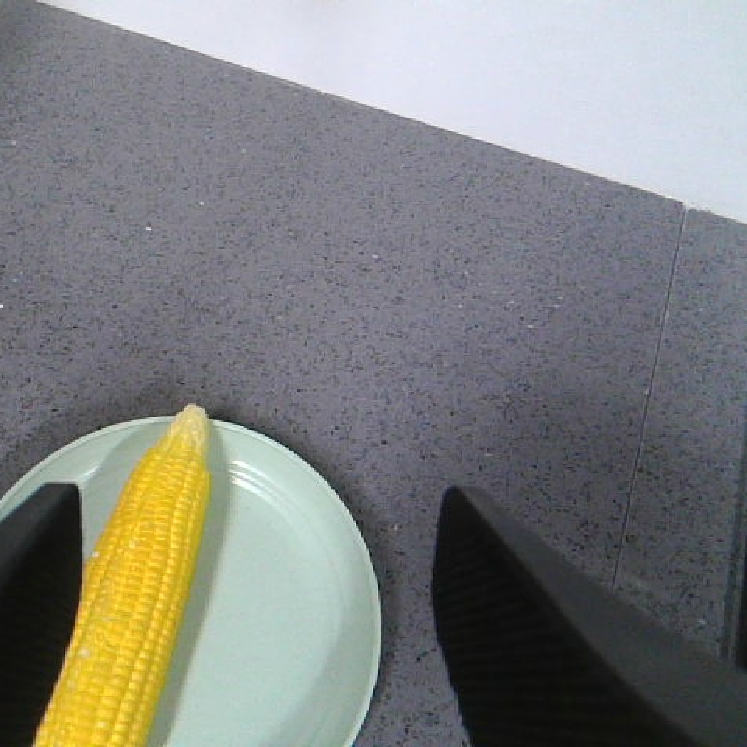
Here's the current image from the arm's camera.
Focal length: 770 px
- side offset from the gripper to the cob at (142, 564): left: 5 centimeters
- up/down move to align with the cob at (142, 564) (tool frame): down: 13 centimeters
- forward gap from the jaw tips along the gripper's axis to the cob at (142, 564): 17 centimeters
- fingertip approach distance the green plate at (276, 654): 17 centimeters
